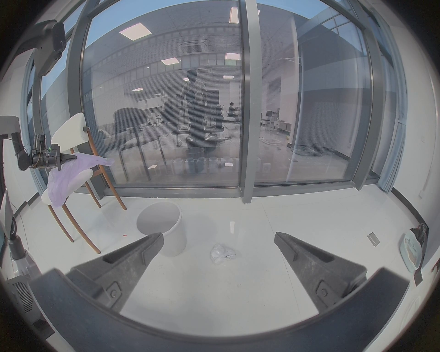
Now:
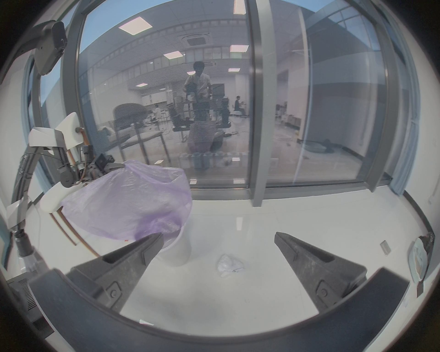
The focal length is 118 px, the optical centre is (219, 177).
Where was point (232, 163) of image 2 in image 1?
[226, 167]
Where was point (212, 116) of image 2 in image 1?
[206, 122]
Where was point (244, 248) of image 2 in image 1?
[238, 240]
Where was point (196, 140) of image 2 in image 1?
[194, 145]
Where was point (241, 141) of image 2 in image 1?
[234, 146]
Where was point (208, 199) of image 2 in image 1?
[204, 198]
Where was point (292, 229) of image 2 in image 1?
[281, 223]
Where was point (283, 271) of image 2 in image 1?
[274, 260]
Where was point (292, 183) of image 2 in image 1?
[280, 183]
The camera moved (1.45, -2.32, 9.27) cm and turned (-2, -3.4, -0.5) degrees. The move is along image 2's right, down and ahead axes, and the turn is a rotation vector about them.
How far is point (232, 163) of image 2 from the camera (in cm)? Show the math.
Same point in image 1: (226, 167)
Lens distortion: small
Without the rotation = (226, 167) rotated by (2, 3.4, 0.5) degrees = (233, 163)
Shift in x = 233 - 232 = 1 px, too small to triangulate
Depth by eye ≈ 81.7 cm
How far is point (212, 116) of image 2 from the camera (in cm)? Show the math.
Same point in image 1: (206, 122)
Lens distortion: small
Without the rotation = (206, 122) rotated by (2, 3.4, 0.5) degrees = (213, 117)
Shift in x = 213 - 212 = 1 px, too small to triangulate
Depth by eye ≈ 64.4 cm
